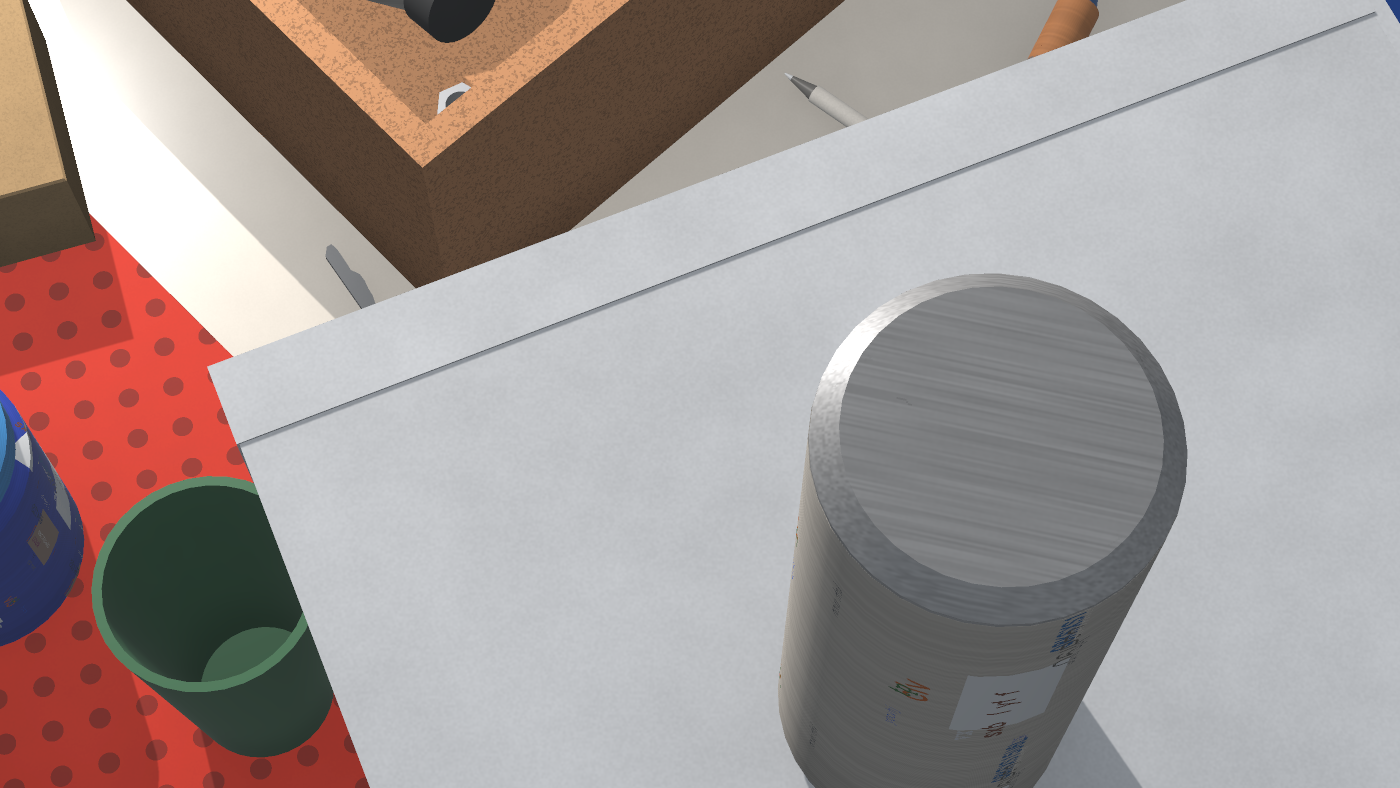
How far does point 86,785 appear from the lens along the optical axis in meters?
0.832

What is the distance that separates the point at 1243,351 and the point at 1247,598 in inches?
2.04

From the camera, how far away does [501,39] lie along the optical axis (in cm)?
94.1

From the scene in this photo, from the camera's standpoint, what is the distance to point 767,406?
0.495 meters

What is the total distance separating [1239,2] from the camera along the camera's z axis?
1.742 ft

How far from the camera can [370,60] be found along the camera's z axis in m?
0.937

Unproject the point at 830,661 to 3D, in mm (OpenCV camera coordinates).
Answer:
(20, 42, 392)

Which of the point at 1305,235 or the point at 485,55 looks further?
the point at 485,55

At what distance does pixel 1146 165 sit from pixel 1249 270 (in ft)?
0.100

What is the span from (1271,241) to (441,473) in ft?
0.570

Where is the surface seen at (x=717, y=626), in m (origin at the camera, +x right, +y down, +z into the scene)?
(0.003, 0.044, 0.477)

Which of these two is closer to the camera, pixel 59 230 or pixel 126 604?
pixel 126 604

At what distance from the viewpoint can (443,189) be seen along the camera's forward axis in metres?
0.810

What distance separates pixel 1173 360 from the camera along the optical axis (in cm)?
49.9

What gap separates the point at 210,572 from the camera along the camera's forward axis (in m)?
0.805

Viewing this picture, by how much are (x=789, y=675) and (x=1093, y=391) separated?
0.104 metres

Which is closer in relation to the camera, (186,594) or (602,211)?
(186,594)
